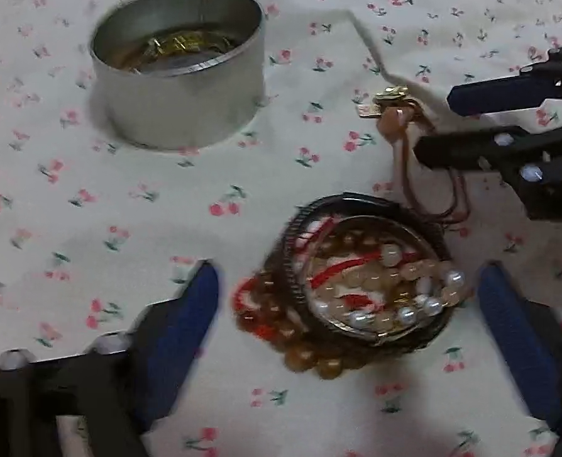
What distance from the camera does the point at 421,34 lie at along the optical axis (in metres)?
0.234

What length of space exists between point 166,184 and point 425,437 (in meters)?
0.162

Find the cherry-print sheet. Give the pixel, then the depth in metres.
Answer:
[34, 225], 0.169 metres

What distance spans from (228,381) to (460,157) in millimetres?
136

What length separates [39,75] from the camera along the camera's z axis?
0.219 meters

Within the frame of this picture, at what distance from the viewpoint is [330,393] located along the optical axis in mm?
147

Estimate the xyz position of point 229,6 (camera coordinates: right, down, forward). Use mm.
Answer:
(-36, -133, 210)

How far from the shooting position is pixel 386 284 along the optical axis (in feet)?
0.554

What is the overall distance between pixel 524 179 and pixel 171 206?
0.489ft

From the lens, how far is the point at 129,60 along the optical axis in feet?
0.697

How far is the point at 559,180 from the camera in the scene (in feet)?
0.324

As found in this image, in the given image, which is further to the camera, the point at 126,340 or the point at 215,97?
the point at 215,97

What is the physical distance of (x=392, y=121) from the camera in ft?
0.690

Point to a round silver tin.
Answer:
(178, 67)

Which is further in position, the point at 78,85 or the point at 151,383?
the point at 78,85

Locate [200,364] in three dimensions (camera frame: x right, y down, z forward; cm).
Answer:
(-3.5, 5.7, 15.4)

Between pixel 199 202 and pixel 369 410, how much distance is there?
0.118 meters

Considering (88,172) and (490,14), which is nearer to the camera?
(88,172)

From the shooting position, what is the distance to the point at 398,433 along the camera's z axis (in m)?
0.135
